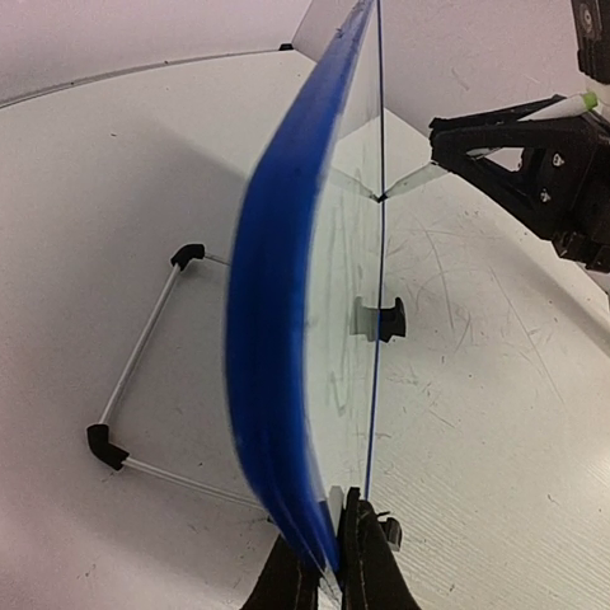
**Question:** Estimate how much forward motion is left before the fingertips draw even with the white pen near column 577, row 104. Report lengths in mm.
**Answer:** Roughly 146 mm.

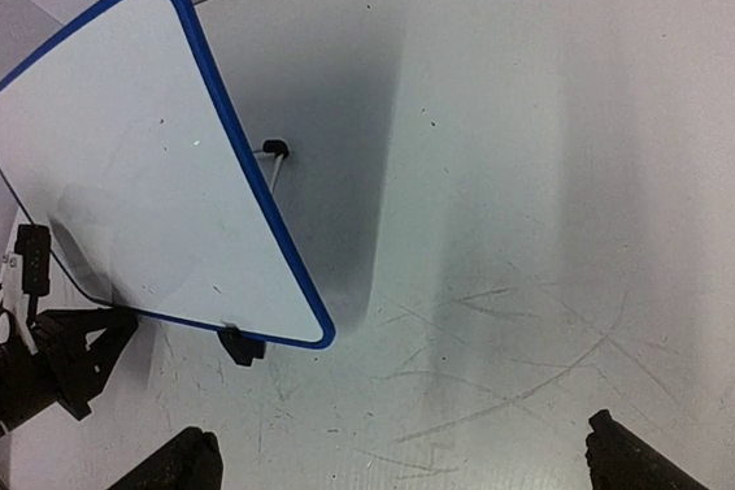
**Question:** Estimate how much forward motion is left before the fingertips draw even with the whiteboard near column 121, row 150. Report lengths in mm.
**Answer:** Roughly 127 mm.

